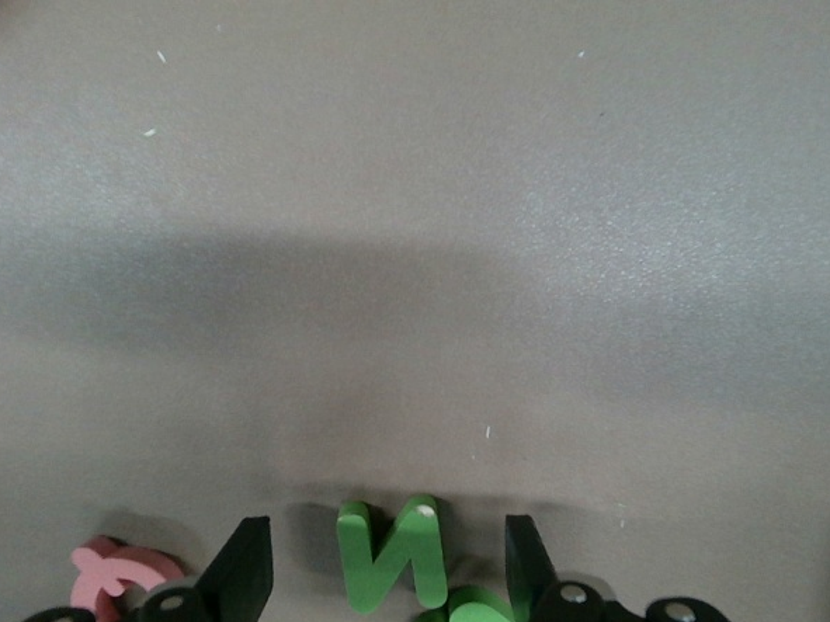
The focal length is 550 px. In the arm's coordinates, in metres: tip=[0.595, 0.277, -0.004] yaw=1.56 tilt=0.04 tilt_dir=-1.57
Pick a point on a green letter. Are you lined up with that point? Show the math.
Green letter: pixel (371, 567)
Where the gripper would land: (387, 536)
Error right in the picture ≈ -0.004 m
Error up in the picture ≈ -0.005 m
Picture right, in the arm's axes = (cos(yaw), sin(yaw)) = (cos(1.56), sin(1.56)) = (0.011, 1.000)
Picture up, in the arm's axes = (-sin(yaw), cos(yaw)) = (-1.000, 0.011)
Move = error right * picture right + error up * picture up = -0.004 * (0.011, 1.000) + (-0.005) * (-1.000, 0.011) = (0.005, -0.004) m
Goal = tip + move = (0.595, 0.277) + (0.005, -0.004) = (0.600, 0.273) m
Distance to move = sqrt(0.005^2 + (-0.004)^2) = 0.006 m
Lined up (within 0.02 m)? 0.006 < 0.02, so yes
